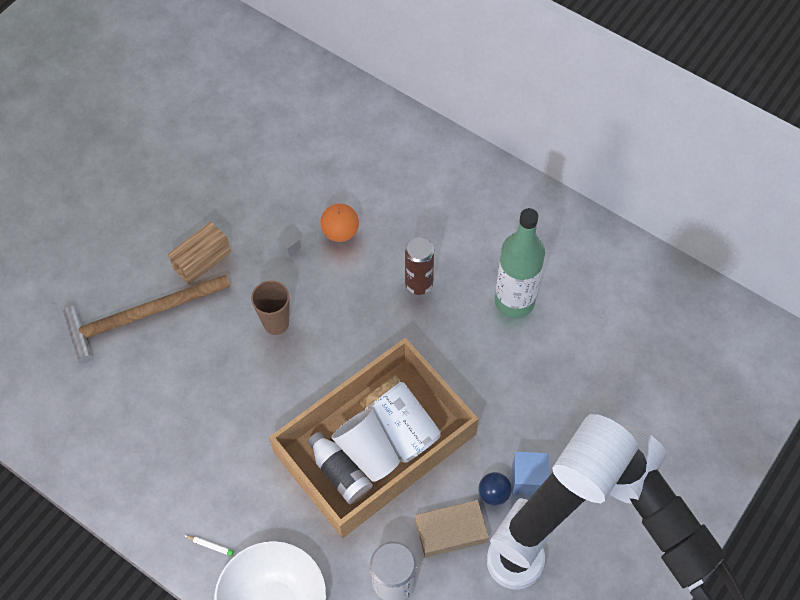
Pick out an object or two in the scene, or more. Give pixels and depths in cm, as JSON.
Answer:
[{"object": "block", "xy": [199, 252], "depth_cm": 215.4}, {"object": "ball", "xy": [495, 488], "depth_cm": 193.6}]

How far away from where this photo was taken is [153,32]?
247.4 cm

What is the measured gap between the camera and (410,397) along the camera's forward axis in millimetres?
1958

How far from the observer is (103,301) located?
2.172 m

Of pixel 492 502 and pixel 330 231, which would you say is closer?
pixel 492 502

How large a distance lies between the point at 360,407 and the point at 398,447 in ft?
0.485

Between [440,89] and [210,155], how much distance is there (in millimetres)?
482

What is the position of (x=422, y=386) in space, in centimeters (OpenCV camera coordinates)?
(4.1, 15.7, 208.1)

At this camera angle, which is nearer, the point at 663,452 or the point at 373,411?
the point at 663,452

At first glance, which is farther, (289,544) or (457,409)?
(457,409)

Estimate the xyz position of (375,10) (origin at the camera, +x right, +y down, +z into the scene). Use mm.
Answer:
(-47, -561, 2226)

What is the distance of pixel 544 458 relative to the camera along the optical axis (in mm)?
1958

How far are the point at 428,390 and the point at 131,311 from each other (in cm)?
57.0

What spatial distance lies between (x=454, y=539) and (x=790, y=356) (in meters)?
0.715

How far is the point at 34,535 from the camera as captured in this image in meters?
2.849

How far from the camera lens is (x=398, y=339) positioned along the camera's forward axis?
212.9 cm

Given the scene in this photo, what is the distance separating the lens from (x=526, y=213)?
74.80 inches

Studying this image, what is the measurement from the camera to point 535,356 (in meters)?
2.110
